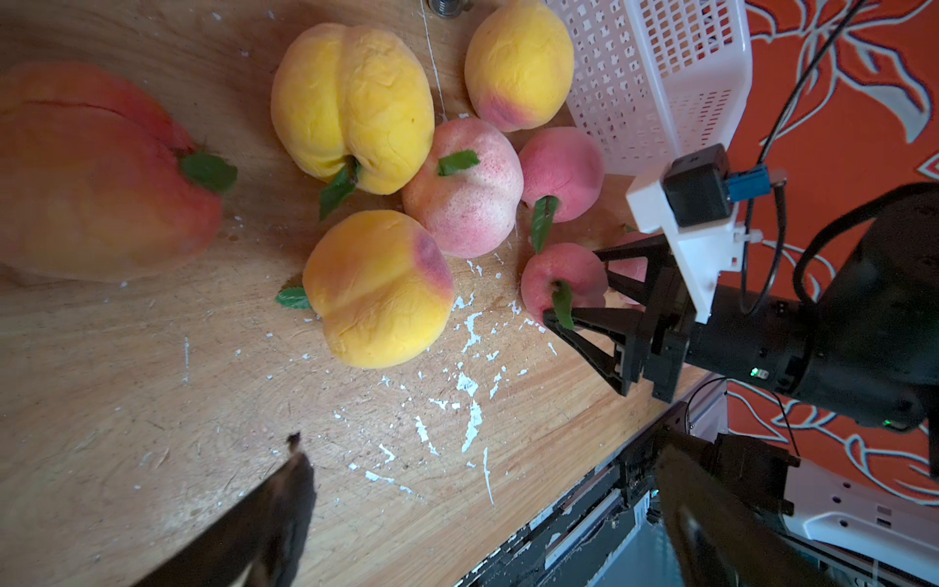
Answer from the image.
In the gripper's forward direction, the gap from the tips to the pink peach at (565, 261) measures 0.19 meters.
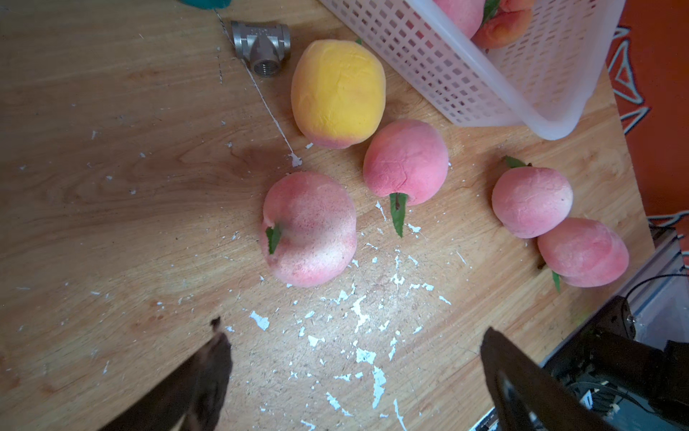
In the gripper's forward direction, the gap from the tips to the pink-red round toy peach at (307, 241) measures 0.07 meters.
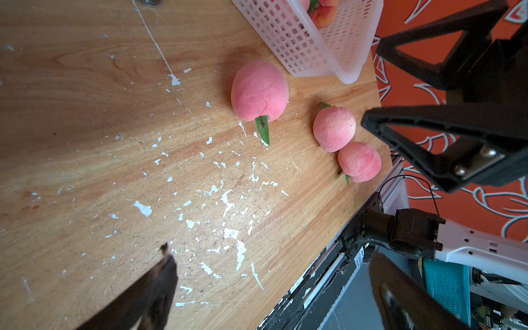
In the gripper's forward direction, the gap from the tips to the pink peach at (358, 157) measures 0.26 meters.
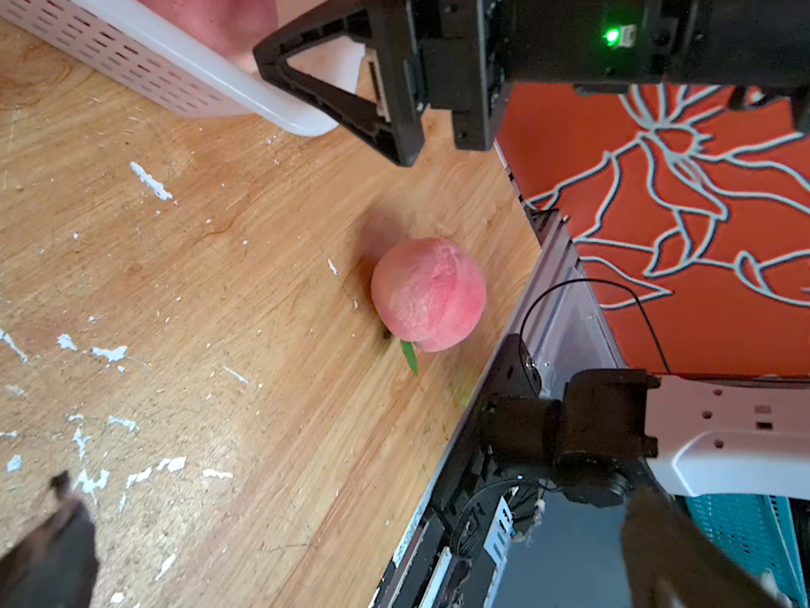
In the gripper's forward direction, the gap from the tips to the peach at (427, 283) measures 0.24 meters.
